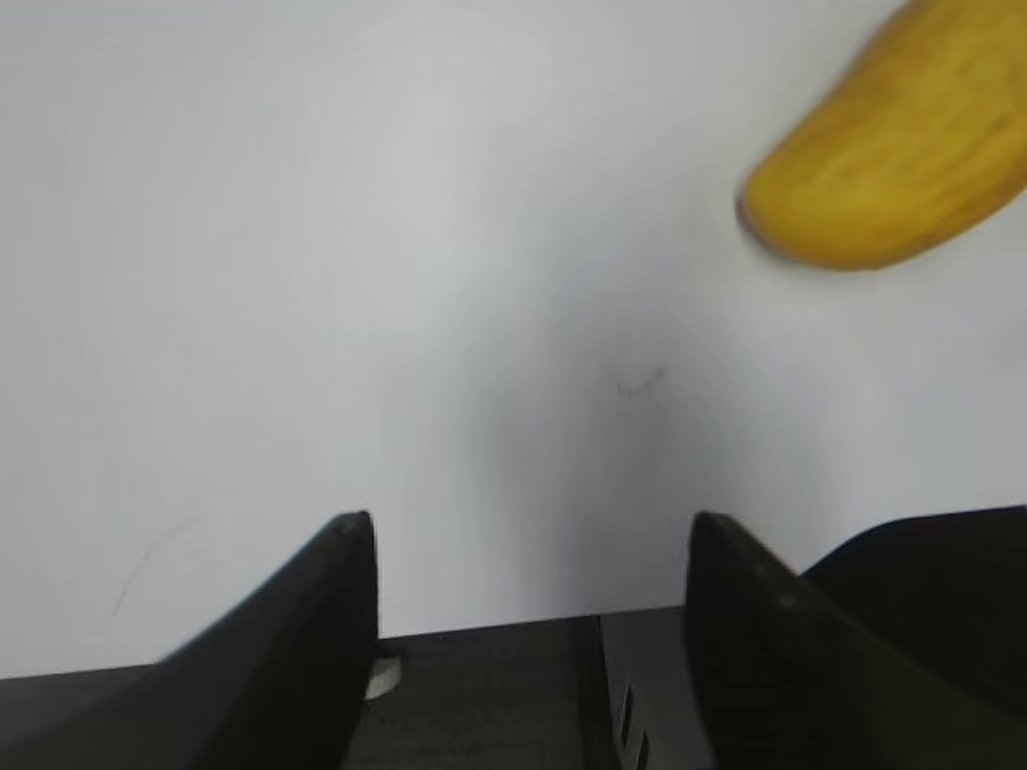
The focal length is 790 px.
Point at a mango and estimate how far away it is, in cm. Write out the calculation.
Location: (891, 153)
Edge pixels: (844, 76), (994, 212)
Span in pixels = sqrt((994 - 844)**2 + (212 - 76)**2) = 202 px
Physical span ~ 5.8 cm
Depth = focal length * physical span / span in pixels = 790 * 5.8 / 202 = 22.7 cm
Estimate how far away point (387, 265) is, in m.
0.259
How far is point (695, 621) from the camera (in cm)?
11.3
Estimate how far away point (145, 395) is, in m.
0.259
